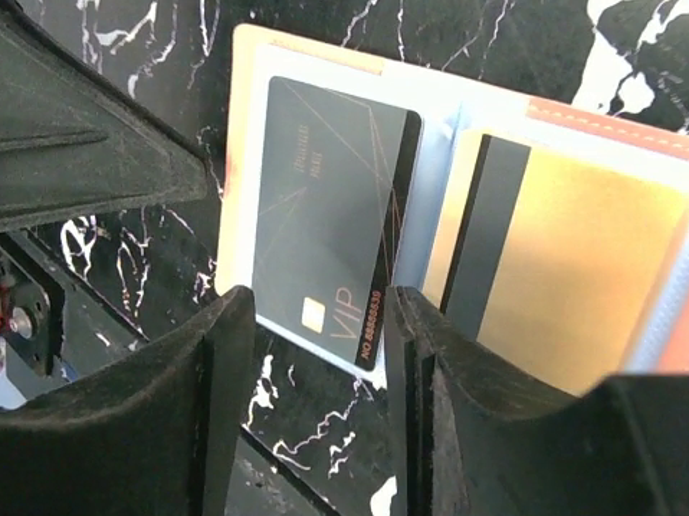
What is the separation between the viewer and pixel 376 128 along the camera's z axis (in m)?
0.16

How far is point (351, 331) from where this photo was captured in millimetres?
184

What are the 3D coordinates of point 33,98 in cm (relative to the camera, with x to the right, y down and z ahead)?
(-9.2, -4.7, 16.6)

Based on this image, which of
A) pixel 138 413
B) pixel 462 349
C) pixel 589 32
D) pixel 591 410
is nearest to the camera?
pixel 591 410

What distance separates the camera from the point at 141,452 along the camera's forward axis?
70 millimetres

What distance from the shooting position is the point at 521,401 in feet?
0.24

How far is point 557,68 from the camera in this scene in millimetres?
136

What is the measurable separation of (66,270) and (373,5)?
0.772 feet

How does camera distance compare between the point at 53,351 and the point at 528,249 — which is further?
the point at 53,351

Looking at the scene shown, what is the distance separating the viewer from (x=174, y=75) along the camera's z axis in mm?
214

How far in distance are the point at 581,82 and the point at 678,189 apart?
3.3 cm

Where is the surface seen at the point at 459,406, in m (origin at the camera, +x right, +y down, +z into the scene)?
(0.016, 0.021, 0.080)

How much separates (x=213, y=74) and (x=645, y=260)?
153mm

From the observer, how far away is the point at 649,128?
0.13 m

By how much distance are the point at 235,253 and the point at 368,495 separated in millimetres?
104

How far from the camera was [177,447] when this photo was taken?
0.09 m

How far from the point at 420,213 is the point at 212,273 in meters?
0.11

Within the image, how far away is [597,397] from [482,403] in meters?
0.03

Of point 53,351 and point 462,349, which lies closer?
point 462,349

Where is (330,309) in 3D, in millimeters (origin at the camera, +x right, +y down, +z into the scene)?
(-5, 17, 187)

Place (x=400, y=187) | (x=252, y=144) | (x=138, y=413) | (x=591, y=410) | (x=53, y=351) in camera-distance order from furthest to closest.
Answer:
(x=53, y=351) → (x=252, y=144) → (x=400, y=187) → (x=138, y=413) → (x=591, y=410)

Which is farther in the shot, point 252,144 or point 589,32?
point 252,144

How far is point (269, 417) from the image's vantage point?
238mm
